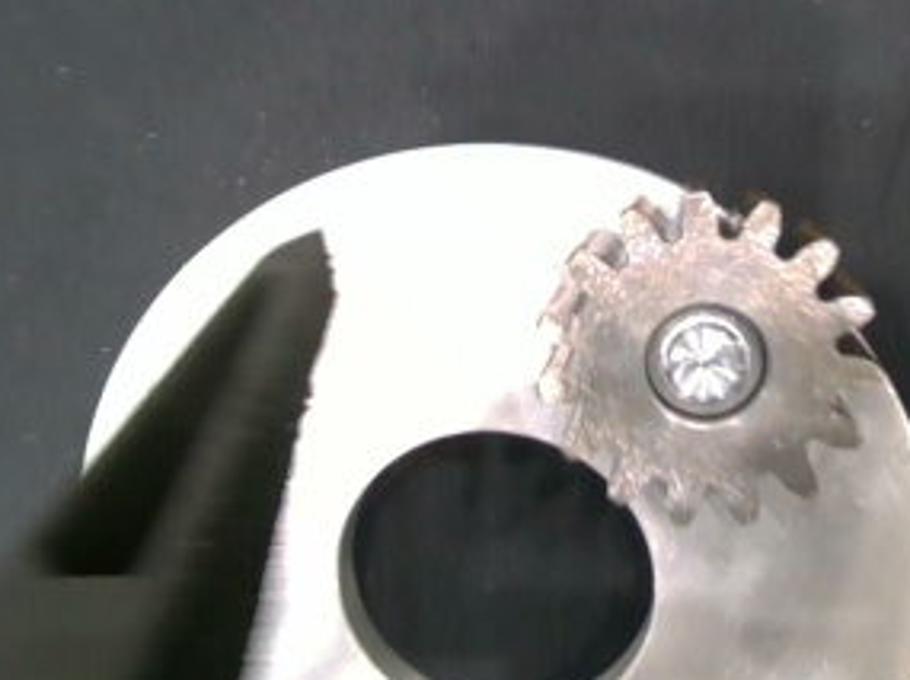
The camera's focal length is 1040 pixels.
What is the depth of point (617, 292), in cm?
12.3
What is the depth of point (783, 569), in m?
0.160
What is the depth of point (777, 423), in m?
0.125
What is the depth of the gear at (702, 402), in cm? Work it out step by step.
Actual size ≈ 3.7 cm
Edges: (693, 513), (720, 208)
Apparent size = √((720 - 693)² + (513 - 208)²) = 306 px
Depth = focal length · actual size / apparent size = 1040 · 3.7 / 306 = 12.6 cm
